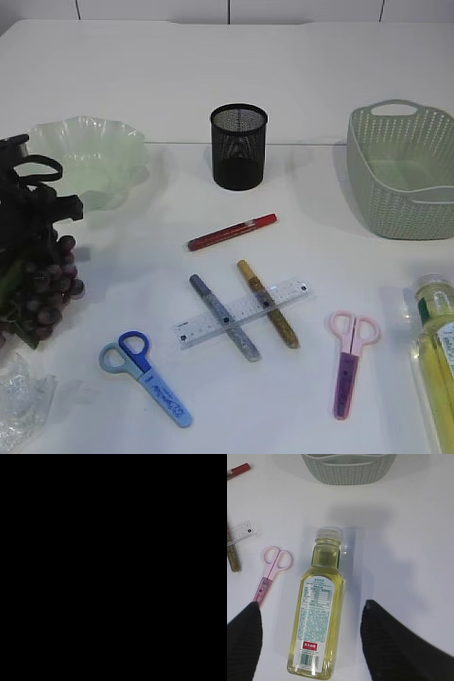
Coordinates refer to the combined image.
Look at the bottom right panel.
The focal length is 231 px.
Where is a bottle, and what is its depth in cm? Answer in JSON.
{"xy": [318, 610], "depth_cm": 30.1}
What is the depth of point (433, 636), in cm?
32.8
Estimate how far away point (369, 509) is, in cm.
38.8
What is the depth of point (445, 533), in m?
0.358
